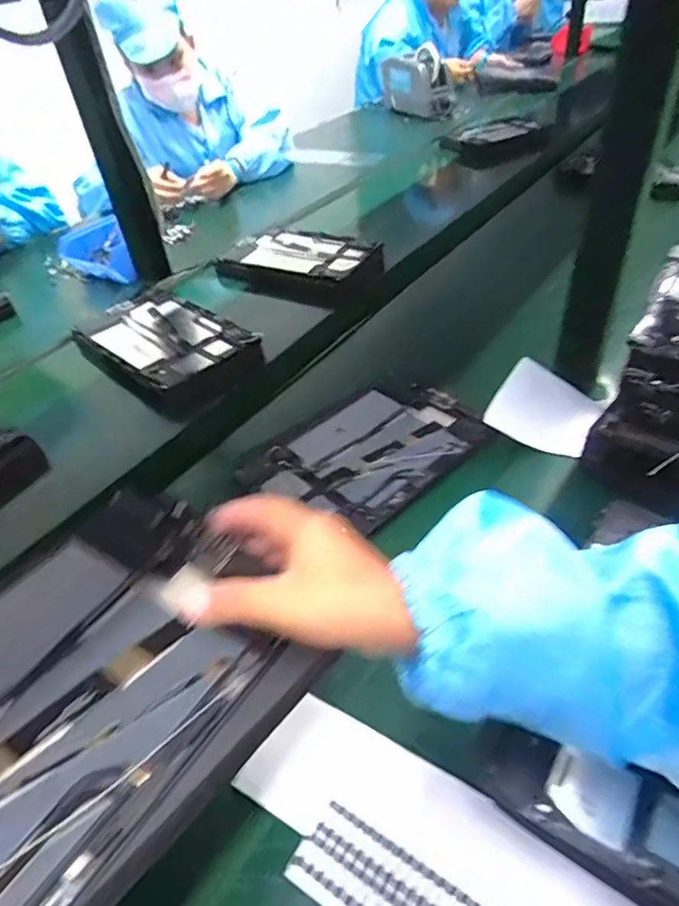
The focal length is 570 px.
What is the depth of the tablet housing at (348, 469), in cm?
57.5
